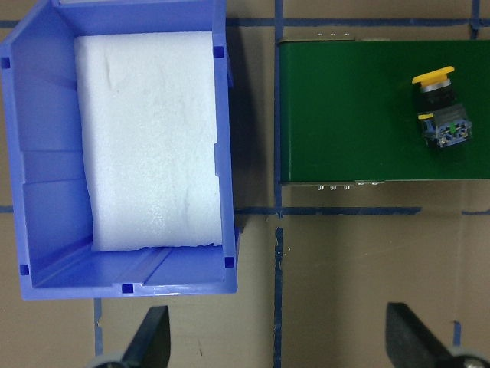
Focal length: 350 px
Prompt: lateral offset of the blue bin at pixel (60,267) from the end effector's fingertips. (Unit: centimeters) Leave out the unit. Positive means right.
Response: -20.9

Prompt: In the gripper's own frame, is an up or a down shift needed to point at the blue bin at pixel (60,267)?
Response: down

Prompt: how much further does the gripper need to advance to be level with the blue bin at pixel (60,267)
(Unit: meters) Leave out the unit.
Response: 0.203

